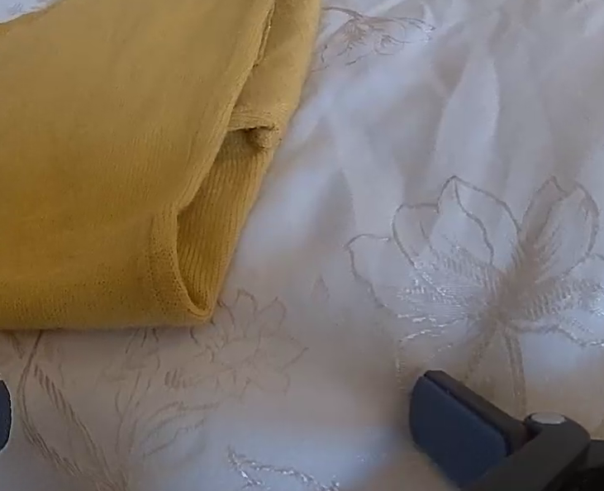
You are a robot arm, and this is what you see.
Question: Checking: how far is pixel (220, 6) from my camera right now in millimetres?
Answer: Approx. 266mm.

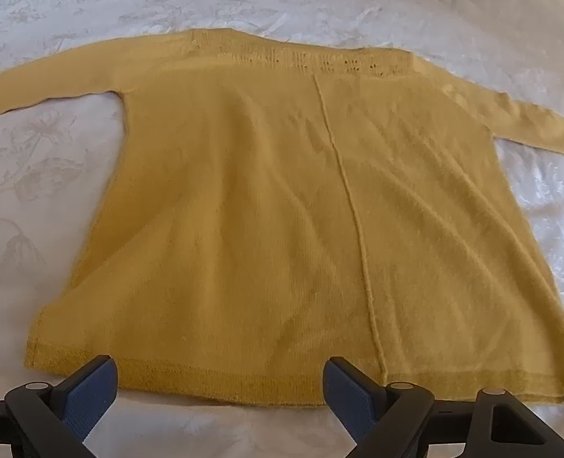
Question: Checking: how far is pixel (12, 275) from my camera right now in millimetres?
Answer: Approx. 251mm.

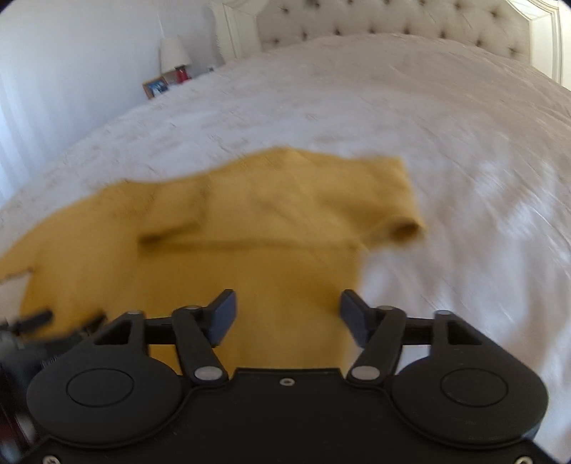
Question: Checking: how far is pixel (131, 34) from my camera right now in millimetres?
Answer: Approx. 1115mm.

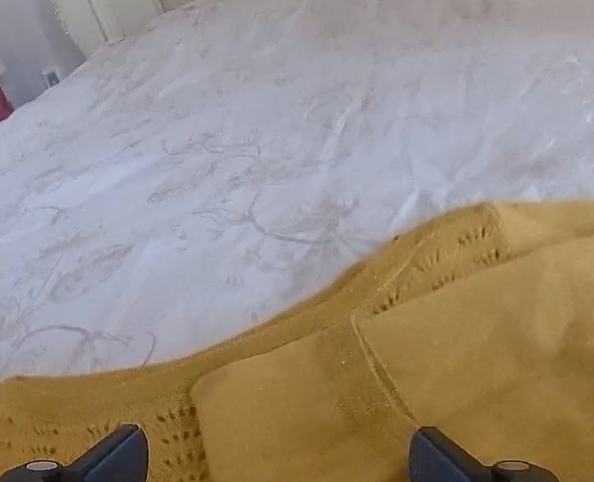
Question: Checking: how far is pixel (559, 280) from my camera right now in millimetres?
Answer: Approx. 215mm.

